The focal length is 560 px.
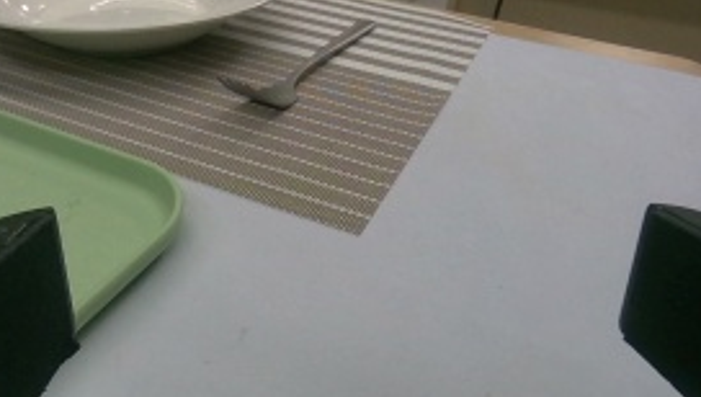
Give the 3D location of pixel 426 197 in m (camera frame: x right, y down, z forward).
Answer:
(0.033, 0.000, 0.252)

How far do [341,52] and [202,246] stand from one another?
0.686 ft

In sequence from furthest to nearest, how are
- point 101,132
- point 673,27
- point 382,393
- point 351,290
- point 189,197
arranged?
point 673,27 > point 101,132 > point 189,197 > point 351,290 > point 382,393

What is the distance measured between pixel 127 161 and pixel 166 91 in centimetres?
9.4

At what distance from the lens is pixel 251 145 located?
27.2cm

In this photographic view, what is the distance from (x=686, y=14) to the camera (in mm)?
1406

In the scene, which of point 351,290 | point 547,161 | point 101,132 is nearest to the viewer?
point 351,290

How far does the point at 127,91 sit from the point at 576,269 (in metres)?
0.24

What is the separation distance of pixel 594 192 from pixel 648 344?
0.635ft

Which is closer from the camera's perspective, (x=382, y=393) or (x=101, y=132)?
(x=382, y=393)

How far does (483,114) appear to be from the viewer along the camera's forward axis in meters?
0.32

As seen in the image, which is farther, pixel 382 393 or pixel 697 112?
pixel 697 112

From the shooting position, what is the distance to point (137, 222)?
21.0 centimetres

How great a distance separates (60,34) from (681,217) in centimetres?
29.8

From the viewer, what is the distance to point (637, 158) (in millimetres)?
299

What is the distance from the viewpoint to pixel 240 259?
8.15 inches

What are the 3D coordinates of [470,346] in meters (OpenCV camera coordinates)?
(0.039, 0.049, 0.184)

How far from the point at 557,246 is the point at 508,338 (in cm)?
6.1

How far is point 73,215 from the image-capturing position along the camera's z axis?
210 millimetres

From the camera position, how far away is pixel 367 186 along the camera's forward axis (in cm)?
25.4

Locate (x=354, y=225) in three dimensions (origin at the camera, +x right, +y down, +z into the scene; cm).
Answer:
(0.1, 1.1, 22.9)

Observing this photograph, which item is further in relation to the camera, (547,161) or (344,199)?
(547,161)

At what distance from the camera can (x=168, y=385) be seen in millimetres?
159
